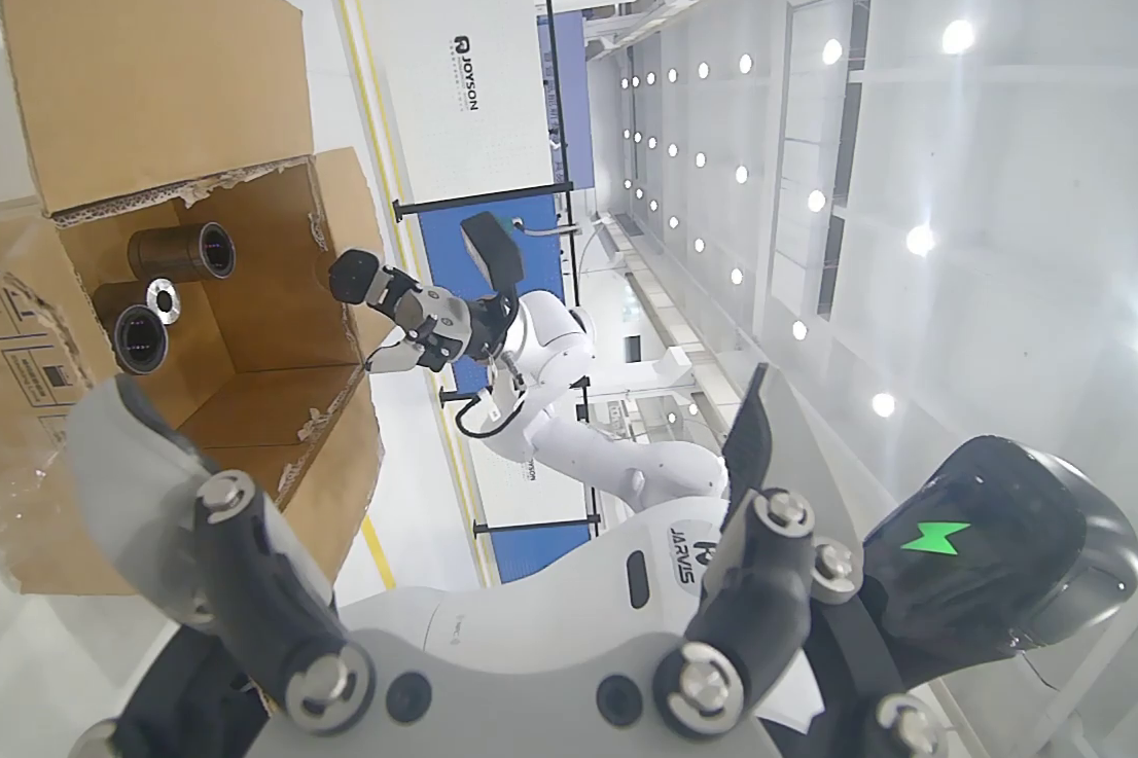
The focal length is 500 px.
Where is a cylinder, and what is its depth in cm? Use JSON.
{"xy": [182, 253], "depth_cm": 41.3}
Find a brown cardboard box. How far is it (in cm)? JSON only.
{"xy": [155, 72], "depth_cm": 24.5}
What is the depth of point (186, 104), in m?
0.271
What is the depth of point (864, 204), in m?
5.513
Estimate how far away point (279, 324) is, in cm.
53.8
